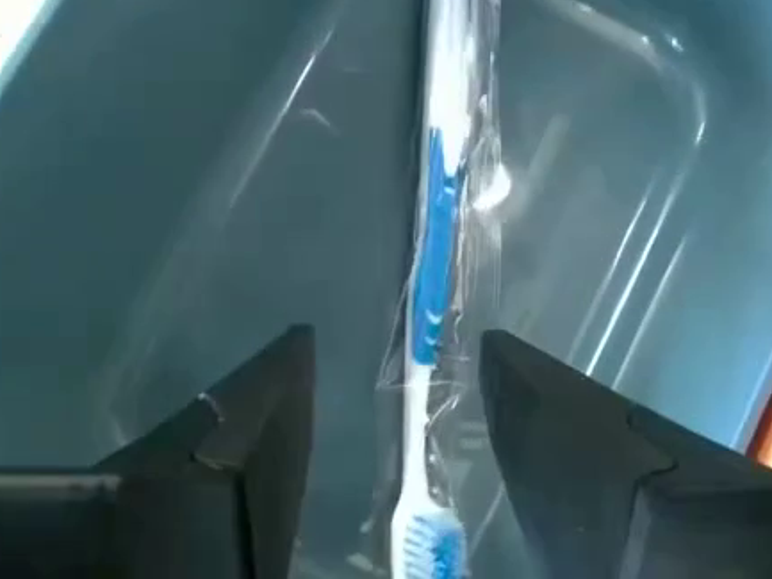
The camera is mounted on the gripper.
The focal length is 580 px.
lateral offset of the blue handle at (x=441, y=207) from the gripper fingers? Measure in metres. It comes to 0.013 m to the right.
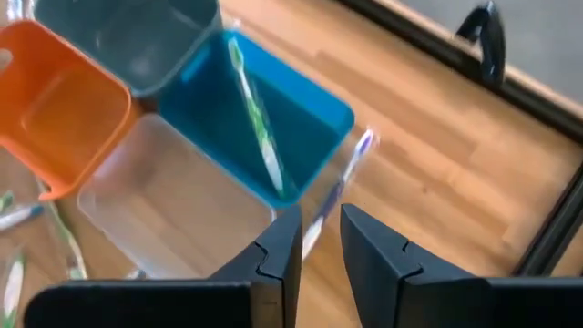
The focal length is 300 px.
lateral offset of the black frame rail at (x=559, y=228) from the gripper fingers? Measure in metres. It comes to 0.269 m to the right.
